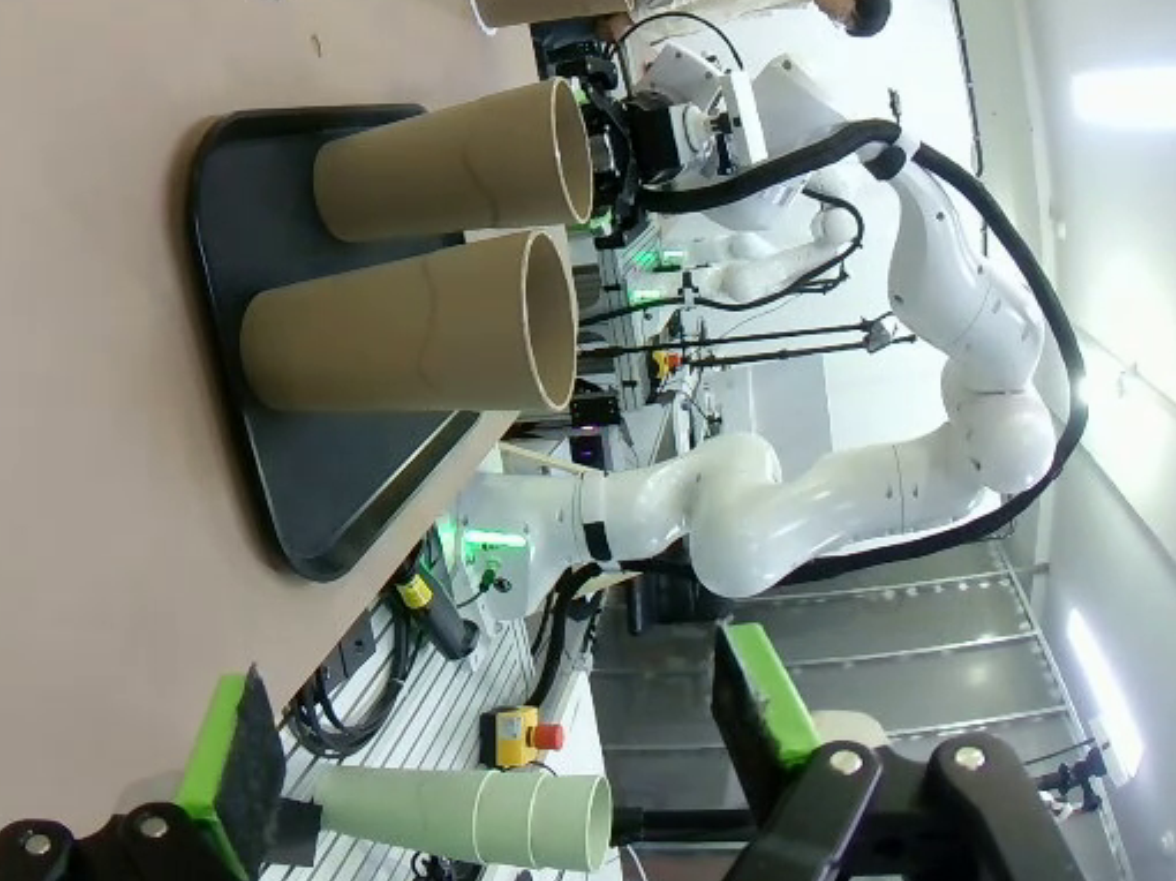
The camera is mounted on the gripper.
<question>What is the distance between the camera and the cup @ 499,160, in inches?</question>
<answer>I'd estimate 18 inches.</answer>
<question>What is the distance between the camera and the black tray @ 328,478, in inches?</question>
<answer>I'd estimate 19 inches.</answer>
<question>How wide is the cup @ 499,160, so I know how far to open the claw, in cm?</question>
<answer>7 centimeters</answer>
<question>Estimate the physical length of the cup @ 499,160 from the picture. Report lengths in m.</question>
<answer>My estimate is 0.17 meters.</answer>
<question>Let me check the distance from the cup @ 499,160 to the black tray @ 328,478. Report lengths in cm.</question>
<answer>Somewhere around 21 centimeters.</answer>
